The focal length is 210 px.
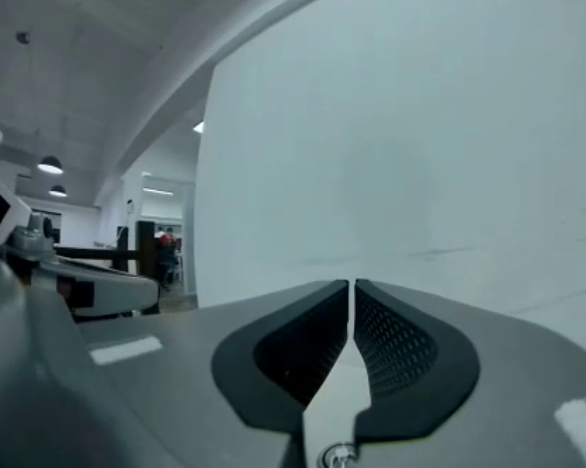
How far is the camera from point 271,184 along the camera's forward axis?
696 millimetres

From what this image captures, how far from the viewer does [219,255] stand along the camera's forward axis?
0.89m

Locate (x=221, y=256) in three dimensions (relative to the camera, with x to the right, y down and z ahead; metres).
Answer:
(-0.286, 0.094, 0.886)

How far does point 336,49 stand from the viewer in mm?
526

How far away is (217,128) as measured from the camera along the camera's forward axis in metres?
0.96

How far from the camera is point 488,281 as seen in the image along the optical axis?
1.046 ft

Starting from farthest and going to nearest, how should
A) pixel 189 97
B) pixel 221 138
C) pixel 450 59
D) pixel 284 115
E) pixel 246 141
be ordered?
pixel 189 97 → pixel 221 138 → pixel 246 141 → pixel 284 115 → pixel 450 59

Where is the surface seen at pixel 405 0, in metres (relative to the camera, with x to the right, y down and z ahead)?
(0.318, -0.745, 0.350)

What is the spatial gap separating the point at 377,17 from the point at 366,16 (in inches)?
2.02

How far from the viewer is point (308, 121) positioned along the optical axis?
599mm

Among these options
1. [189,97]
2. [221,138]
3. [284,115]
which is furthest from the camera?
[189,97]

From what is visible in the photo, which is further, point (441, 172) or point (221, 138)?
point (221, 138)

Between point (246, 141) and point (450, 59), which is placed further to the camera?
point (246, 141)

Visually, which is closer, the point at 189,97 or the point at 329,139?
the point at 329,139

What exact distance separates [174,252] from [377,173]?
5354 millimetres

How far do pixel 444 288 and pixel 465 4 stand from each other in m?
0.80

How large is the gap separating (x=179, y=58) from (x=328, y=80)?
71.57 inches

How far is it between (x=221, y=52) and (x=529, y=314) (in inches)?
67.11

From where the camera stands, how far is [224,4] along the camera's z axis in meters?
1.08

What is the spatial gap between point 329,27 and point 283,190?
2.109ft

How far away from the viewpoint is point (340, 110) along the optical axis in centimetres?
52.4

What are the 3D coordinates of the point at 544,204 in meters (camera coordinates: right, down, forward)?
(0.480, -0.022, 0.230)

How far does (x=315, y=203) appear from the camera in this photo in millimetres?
585
